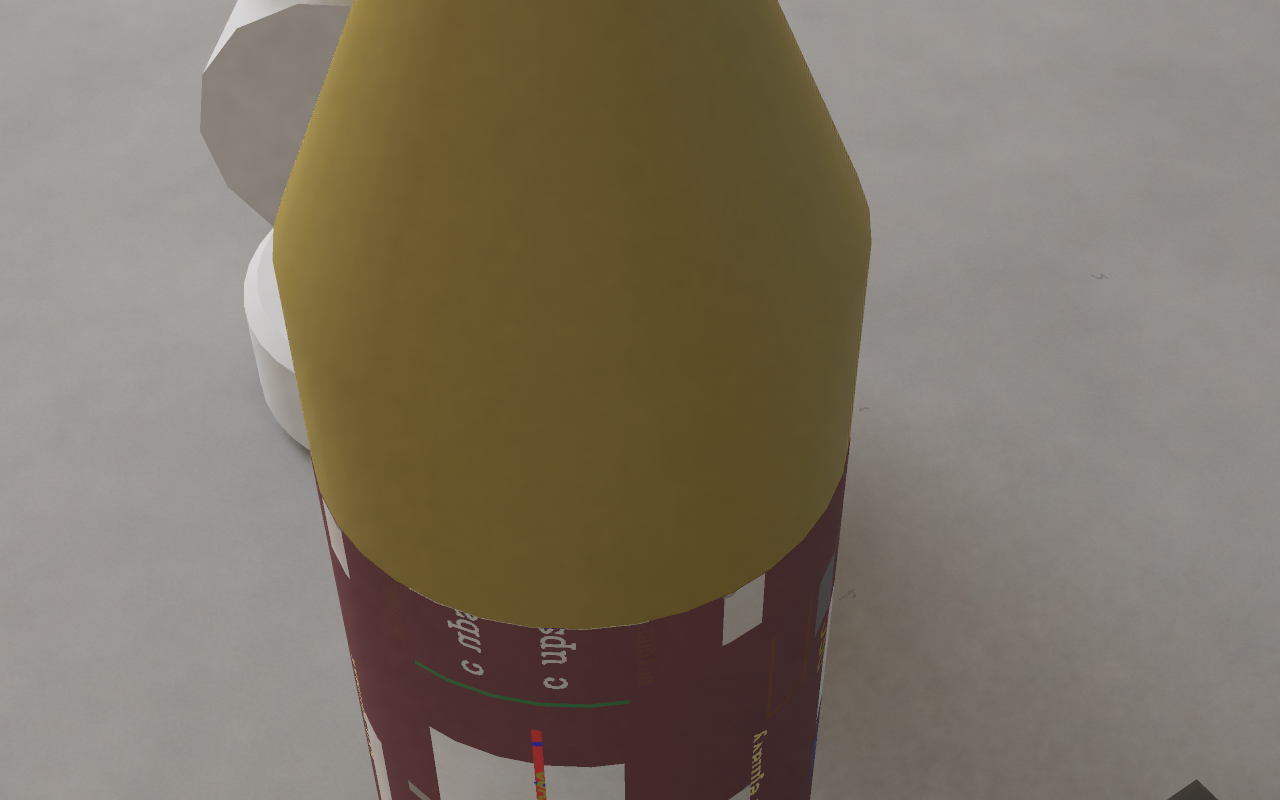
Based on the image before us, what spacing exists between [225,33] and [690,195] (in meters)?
0.210

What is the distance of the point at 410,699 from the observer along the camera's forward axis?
10.06 inches

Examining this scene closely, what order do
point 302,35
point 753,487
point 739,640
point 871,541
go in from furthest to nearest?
point 871,541, point 302,35, point 739,640, point 753,487

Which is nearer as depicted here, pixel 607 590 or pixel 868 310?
pixel 607 590

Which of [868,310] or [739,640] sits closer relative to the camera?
[739,640]

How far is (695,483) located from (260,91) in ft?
0.643

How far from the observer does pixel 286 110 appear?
378 millimetres

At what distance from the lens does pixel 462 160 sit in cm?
19.5

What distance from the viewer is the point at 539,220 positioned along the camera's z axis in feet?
0.640

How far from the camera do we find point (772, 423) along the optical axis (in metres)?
0.216

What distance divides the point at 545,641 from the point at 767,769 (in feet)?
0.189

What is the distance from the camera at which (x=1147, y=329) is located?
0.487 metres

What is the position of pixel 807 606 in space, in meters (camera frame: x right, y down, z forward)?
(0.024, 0.029, 0.254)

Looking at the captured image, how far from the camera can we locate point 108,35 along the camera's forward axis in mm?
587

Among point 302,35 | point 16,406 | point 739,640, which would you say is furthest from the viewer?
point 16,406

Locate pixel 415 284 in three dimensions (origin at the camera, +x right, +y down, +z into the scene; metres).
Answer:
(-0.025, -0.013, 0.202)

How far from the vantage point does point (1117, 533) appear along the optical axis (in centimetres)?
43.7

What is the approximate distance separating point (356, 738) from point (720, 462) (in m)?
0.207

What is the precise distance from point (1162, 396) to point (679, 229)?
0.301 meters

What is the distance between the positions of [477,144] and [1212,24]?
454 millimetres

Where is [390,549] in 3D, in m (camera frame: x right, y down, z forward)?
(-0.032, 0.019, 0.231)

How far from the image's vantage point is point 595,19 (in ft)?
0.615
